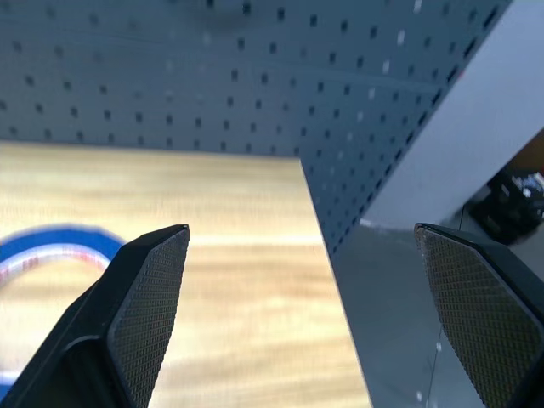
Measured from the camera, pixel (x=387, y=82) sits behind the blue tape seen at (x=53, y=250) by 10.4 cm.
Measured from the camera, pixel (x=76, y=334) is 5.8 cm away.
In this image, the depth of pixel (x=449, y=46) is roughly 32.8 cm.
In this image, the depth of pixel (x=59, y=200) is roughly 28.3 cm.
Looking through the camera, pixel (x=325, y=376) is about 23.1 cm away.
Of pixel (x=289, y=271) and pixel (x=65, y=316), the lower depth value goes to pixel (x=65, y=316).
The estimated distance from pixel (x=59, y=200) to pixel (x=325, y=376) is 25.5 cm.
